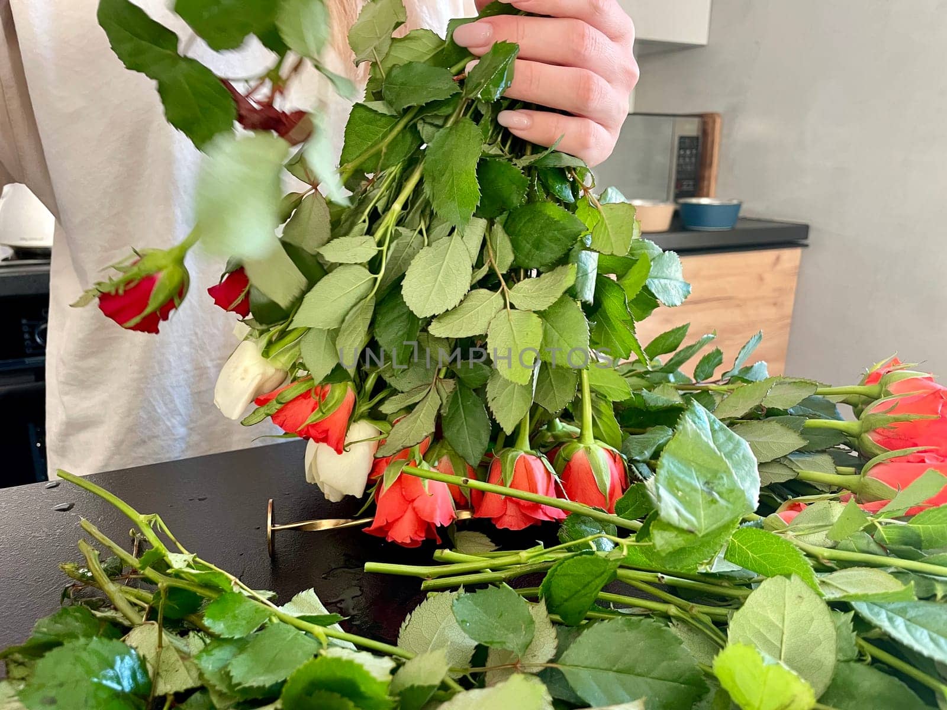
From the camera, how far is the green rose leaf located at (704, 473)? Close to 47.0 cm.
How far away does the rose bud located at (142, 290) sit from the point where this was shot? The rose bud located at (142, 290) sits about 50.1 cm away.
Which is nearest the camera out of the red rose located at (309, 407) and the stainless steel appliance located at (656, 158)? It looks like the red rose is nearer.
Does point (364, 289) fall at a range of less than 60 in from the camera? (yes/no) yes
